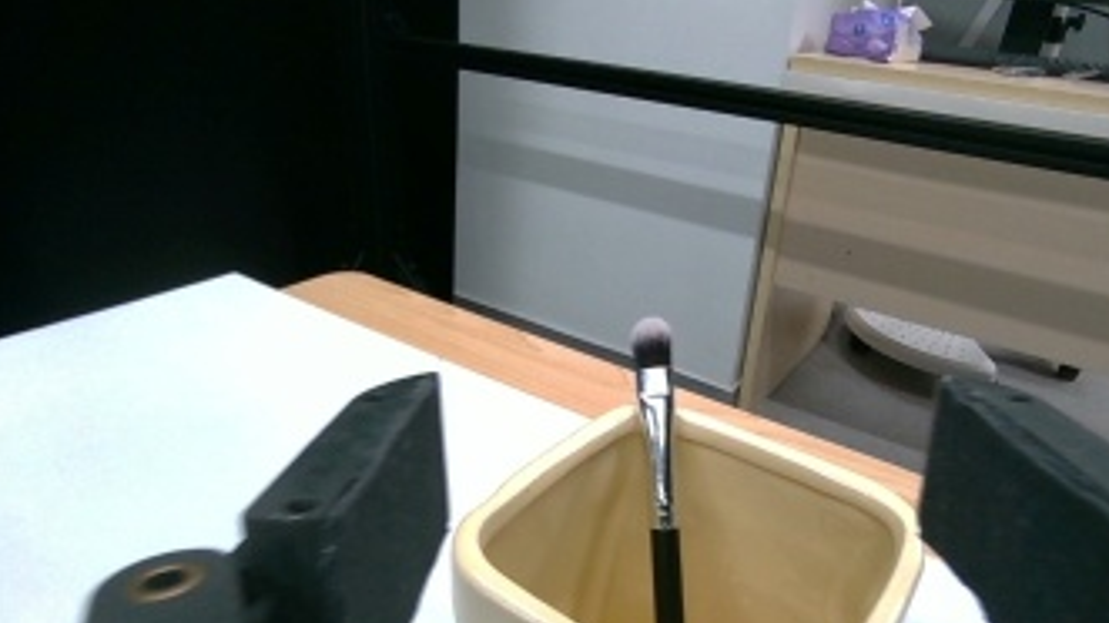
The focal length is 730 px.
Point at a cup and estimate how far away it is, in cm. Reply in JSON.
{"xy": [802, 550], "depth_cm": 18.3}
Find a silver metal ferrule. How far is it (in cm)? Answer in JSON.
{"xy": [655, 380], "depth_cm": 18.9}
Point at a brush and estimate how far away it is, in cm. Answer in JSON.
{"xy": [668, 597], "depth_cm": 16.9}
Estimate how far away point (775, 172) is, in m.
1.33
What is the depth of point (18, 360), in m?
0.40
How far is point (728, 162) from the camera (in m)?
1.37
